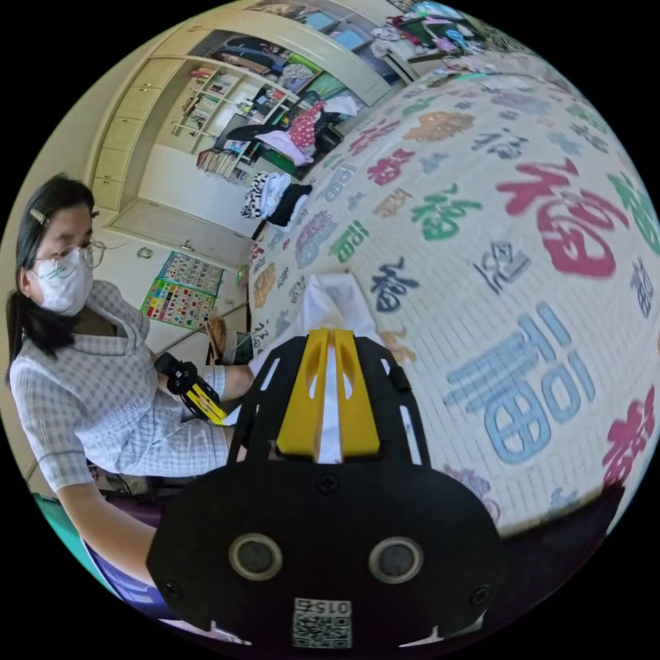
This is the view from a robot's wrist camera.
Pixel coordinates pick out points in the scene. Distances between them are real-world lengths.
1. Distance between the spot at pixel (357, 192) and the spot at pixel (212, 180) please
I get 238.0 centimetres.
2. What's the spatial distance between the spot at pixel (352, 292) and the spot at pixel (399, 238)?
I get 11.0 centimetres.
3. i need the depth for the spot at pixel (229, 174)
About 135.4 centimetres.
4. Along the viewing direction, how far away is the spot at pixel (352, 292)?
It's 29.1 centimetres away.
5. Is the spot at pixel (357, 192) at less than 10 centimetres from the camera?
No.
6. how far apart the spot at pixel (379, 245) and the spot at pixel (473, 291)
Estimated: 16.6 centimetres.
